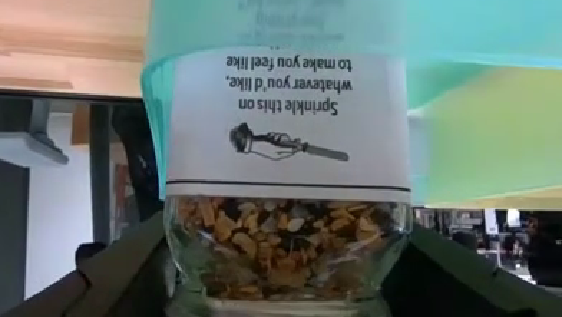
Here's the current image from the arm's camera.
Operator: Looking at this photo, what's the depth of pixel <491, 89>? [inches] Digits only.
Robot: 10.9
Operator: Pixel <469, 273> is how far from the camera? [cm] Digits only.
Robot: 7.6
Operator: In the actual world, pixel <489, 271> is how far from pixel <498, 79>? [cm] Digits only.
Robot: 22.2
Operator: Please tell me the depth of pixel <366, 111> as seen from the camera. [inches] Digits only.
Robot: 2.9
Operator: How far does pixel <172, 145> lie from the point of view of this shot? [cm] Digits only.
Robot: 7.7
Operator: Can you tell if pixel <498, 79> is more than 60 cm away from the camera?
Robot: no
